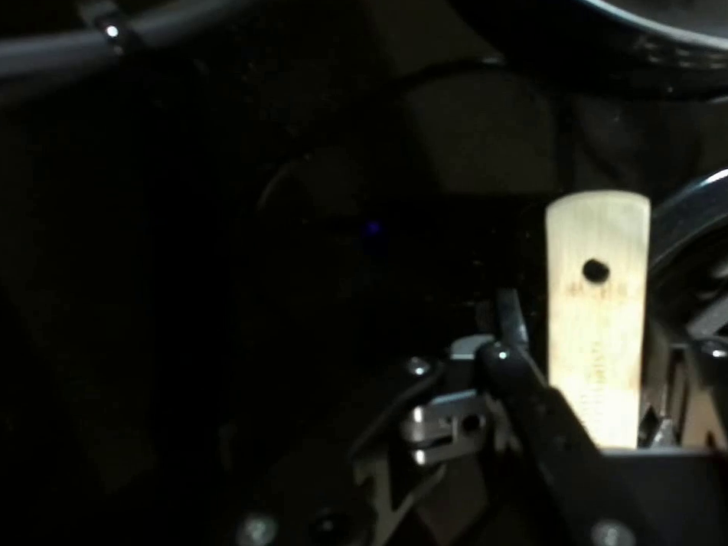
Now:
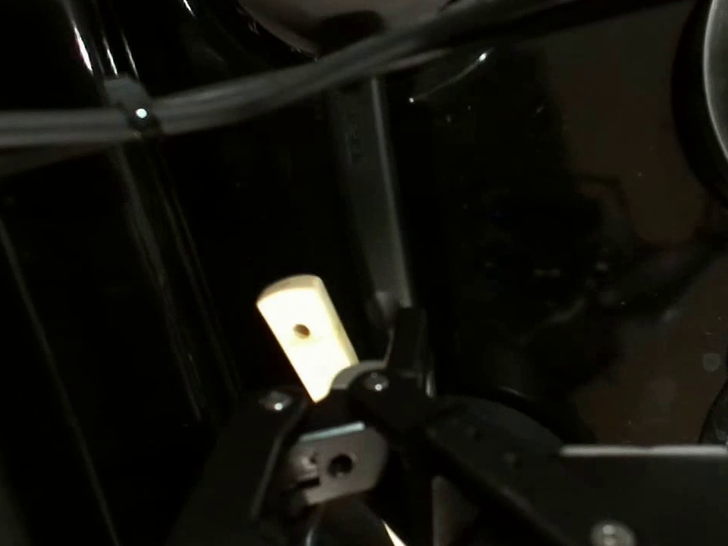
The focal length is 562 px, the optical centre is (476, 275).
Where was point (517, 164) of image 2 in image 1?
out of view
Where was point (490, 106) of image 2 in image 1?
out of view
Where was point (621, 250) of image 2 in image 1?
[295, 117]
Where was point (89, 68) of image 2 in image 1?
out of view
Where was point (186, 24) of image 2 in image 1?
out of view
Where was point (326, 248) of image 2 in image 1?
out of view
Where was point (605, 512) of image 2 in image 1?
on the gripper
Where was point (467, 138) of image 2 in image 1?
out of view
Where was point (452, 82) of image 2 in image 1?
out of view
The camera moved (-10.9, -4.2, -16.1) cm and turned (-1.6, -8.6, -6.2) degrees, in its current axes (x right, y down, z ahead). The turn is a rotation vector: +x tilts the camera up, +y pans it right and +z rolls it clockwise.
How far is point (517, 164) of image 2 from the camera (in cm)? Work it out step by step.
Same point in image 1: out of view, so can't triangulate
Depth: about 33.4 cm
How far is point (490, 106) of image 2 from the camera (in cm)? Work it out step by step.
Same point in image 1: out of view, so can't triangulate
Depth: about 33.2 cm
